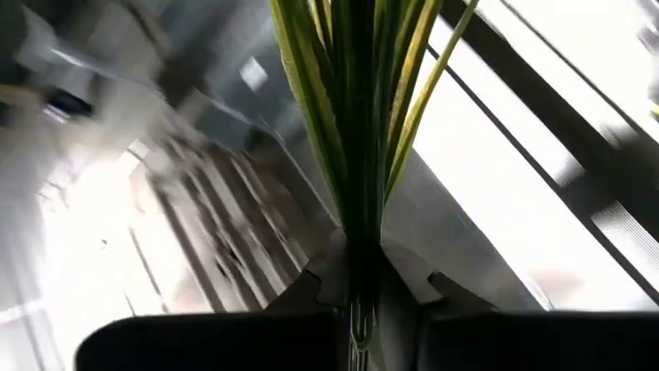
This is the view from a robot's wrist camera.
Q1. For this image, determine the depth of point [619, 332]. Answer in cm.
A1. 3.5 cm

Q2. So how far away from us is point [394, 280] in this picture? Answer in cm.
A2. 7.4 cm

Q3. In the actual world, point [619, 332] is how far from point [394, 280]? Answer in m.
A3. 0.043 m

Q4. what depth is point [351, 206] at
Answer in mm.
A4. 96 mm

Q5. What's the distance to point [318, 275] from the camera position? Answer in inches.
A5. 2.8 in

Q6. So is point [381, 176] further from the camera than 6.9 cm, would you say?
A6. Yes

